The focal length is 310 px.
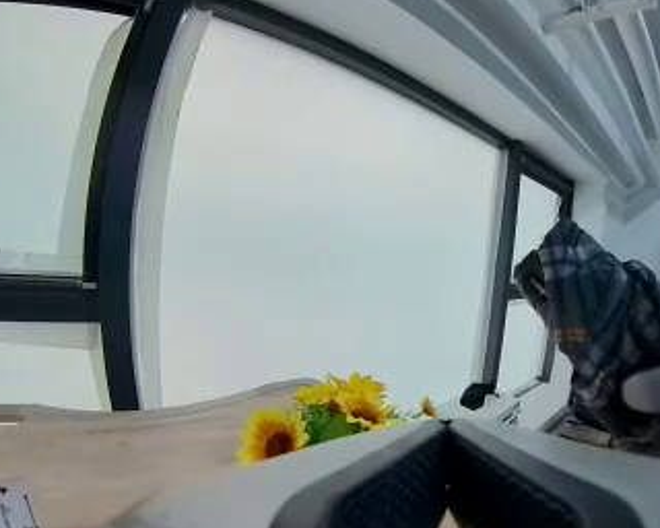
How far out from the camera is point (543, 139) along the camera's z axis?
49.84 inches

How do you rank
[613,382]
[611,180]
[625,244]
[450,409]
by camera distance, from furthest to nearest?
[625,244], [611,180], [450,409], [613,382]

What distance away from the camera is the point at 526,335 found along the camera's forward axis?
1788 millimetres

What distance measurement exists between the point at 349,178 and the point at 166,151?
584mm

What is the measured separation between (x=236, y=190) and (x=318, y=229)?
291 mm

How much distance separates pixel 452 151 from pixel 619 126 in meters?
1.109

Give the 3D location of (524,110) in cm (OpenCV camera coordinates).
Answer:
(78.6, -67.2, 105.1)

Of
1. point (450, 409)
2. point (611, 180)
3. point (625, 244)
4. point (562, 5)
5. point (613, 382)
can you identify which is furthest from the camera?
point (625, 244)

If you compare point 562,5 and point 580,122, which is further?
point 580,122

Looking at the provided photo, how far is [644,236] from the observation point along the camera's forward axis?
1.781 meters

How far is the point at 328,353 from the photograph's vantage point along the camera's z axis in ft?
3.744

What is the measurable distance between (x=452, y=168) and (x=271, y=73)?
853 millimetres

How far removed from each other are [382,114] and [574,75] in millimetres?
919

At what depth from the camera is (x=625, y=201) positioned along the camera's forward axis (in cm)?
189.4

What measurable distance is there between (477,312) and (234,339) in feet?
3.845

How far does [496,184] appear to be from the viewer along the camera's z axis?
4.719 ft

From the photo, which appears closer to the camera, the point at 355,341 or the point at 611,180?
the point at 355,341

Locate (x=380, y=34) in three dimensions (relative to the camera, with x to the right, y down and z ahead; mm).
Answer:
(117, -736, 858)

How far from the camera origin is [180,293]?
0.926 metres

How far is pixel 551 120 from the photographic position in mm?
1141

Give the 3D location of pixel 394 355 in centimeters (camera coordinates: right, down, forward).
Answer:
(26.0, 39.2, 127.2)

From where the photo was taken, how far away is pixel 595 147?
1455 millimetres

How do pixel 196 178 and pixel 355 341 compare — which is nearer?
pixel 196 178
